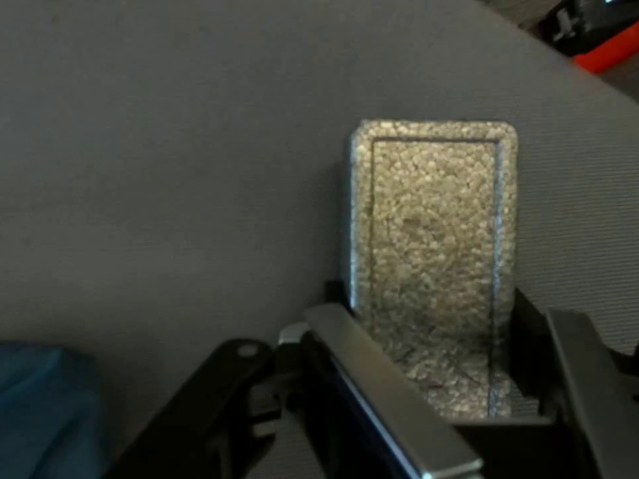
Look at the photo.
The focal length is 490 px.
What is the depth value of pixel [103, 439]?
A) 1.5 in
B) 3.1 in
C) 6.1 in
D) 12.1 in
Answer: C
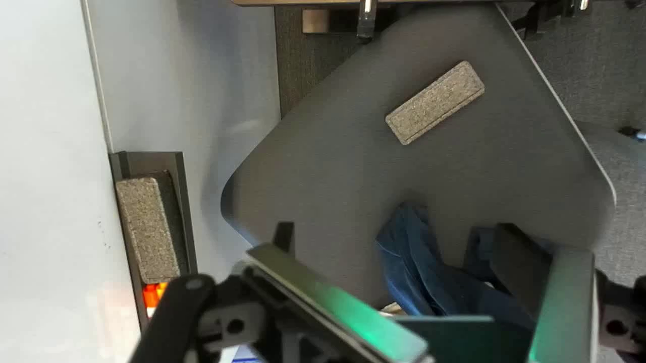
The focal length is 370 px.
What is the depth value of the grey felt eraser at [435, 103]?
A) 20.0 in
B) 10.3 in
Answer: A
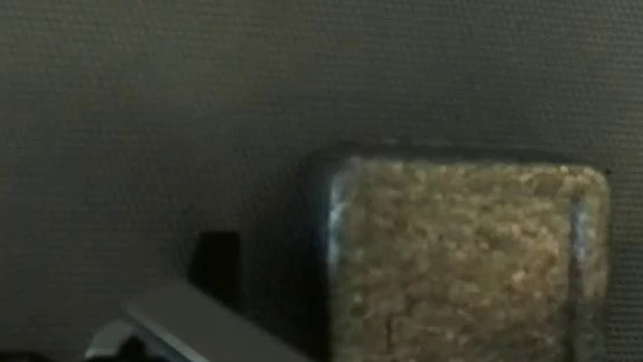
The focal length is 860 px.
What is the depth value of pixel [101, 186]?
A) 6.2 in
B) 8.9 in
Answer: A
